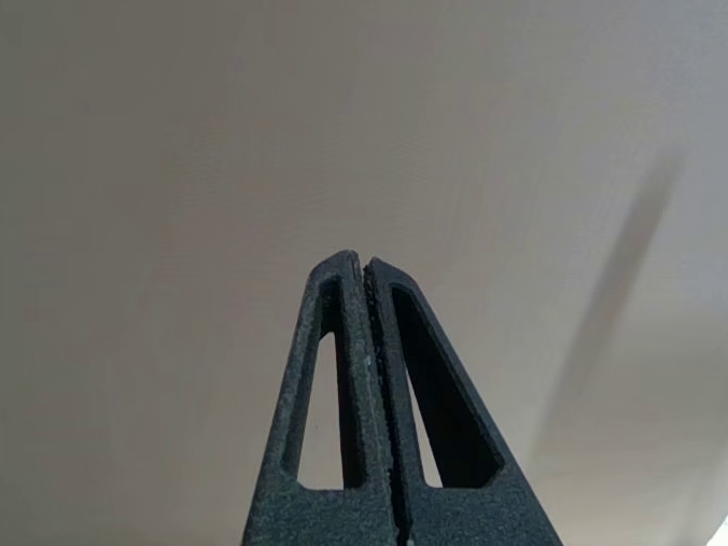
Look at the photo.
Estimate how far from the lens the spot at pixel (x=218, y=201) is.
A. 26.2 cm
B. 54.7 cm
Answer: B
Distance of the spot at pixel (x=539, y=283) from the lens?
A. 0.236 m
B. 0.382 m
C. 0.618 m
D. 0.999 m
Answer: C
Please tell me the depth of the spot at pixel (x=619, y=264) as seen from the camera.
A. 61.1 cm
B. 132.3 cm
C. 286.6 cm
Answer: A
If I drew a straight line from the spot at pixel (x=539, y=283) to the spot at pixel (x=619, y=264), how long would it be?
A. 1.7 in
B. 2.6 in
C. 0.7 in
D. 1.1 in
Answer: B
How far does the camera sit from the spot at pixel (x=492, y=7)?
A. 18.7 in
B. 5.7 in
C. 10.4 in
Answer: A
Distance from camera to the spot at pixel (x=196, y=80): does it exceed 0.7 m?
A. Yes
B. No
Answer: B
